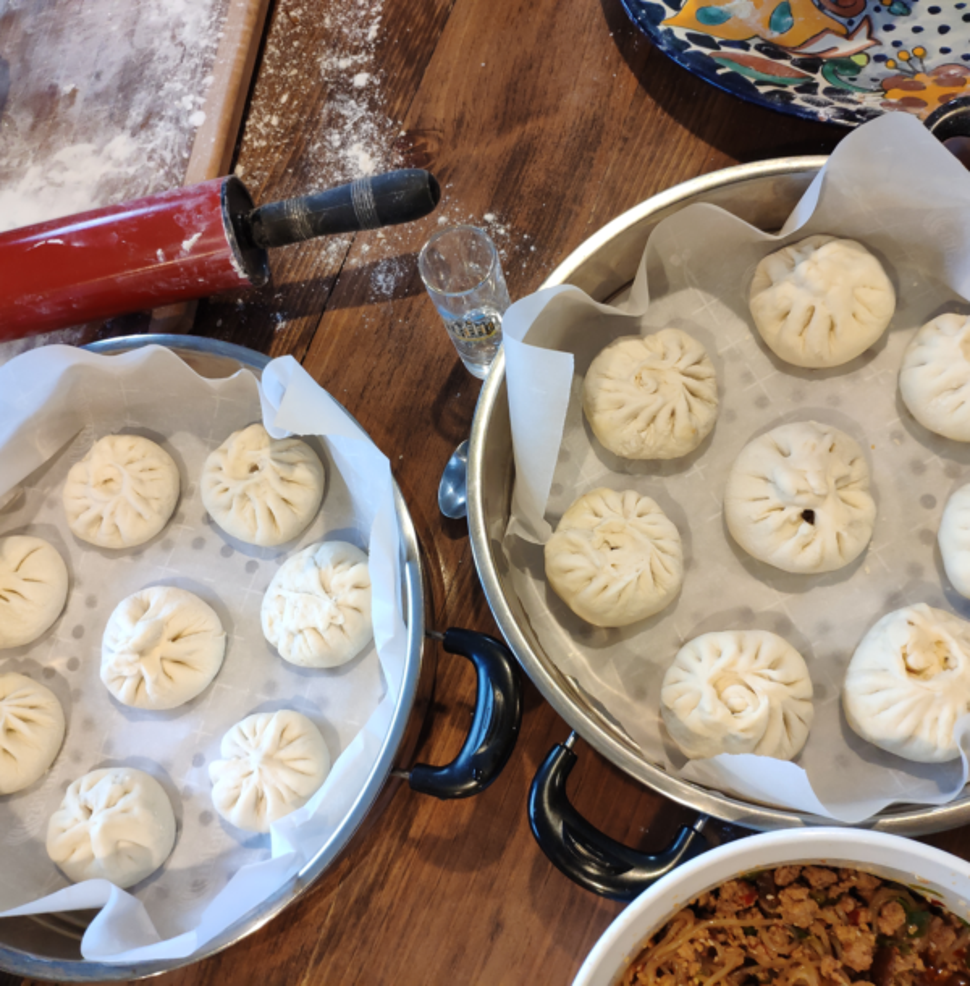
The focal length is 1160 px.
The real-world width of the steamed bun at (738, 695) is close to 7.3 cm.
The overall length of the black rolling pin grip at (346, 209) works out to 9.9 cm.
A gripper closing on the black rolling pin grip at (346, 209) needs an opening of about 2.4 cm.
